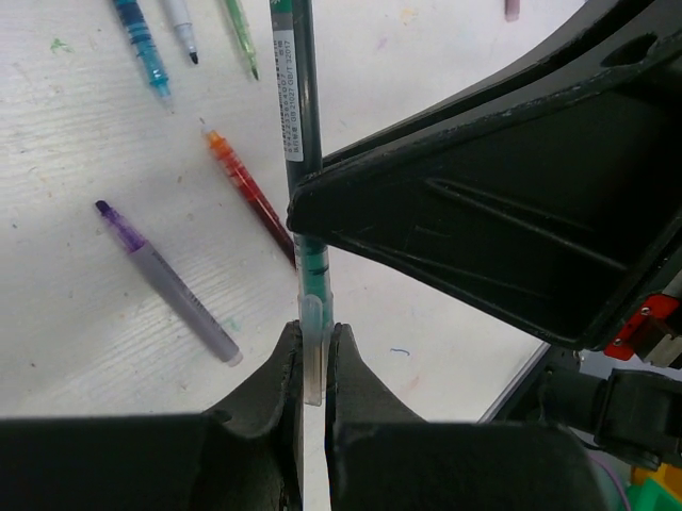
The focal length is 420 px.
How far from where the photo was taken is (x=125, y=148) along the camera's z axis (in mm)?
187

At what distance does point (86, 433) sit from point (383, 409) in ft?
0.174

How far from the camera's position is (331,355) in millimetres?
111

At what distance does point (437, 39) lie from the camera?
325 millimetres

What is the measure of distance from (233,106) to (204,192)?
0.159 feet

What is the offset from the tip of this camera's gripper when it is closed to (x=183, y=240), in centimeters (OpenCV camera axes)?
(-7.4, -3.4, 5.9)

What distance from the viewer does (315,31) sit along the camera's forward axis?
24.9 centimetres

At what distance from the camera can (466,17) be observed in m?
0.348

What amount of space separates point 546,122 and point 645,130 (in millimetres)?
18

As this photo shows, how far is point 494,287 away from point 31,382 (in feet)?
0.611

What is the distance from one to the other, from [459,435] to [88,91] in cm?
20.5

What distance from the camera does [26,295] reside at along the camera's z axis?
0.167 meters

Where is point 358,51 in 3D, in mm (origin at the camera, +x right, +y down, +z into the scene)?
(7, -137, 273)

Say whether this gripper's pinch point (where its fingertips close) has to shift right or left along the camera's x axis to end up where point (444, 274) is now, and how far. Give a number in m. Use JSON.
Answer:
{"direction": "right", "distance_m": 0.032}

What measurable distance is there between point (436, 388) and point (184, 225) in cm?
25.8

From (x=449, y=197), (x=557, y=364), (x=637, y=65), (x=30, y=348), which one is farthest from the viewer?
(x=557, y=364)

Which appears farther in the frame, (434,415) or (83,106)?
(434,415)

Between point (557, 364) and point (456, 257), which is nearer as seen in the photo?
point (456, 257)

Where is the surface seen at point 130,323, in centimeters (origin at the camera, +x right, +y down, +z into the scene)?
(-10.2, 3.0, 19.4)

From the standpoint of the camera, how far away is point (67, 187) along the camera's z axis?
0.173 m

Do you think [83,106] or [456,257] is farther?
[83,106]

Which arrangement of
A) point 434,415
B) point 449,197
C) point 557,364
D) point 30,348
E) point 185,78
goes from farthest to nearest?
point 557,364 > point 434,415 > point 185,78 > point 30,348 > point 449,197

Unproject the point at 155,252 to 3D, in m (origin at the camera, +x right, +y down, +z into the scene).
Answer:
(-0.091, -0.003, 0.195)

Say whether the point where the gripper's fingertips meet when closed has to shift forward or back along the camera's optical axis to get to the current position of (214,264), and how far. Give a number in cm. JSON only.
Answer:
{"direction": "forward", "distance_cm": 7.1}

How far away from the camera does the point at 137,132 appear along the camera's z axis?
18.9 cm

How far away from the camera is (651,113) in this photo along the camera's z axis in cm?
7.7

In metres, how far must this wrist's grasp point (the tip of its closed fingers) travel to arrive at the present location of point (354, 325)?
0.145
